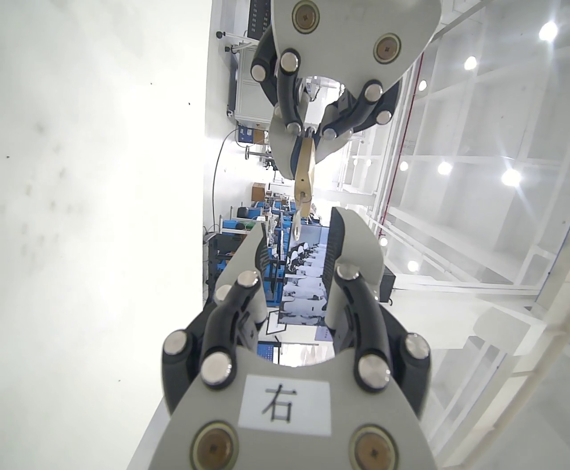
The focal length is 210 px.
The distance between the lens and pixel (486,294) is 3928mm.
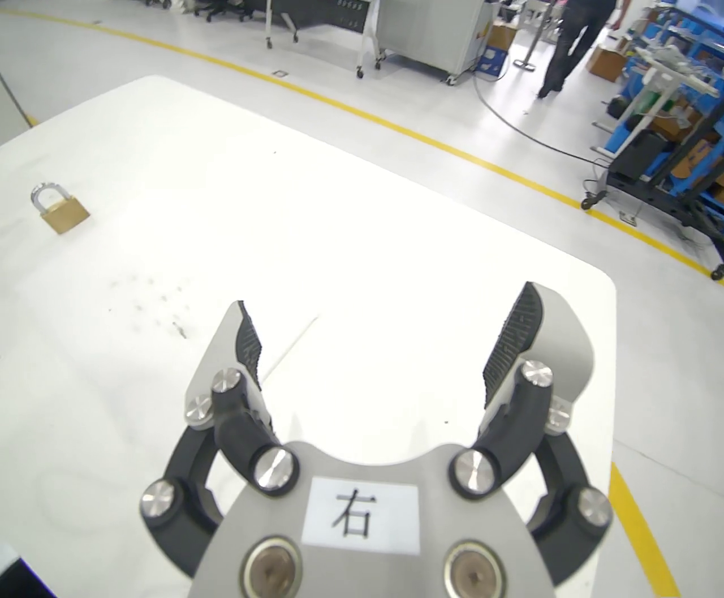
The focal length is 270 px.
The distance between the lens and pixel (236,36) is 2730mm.
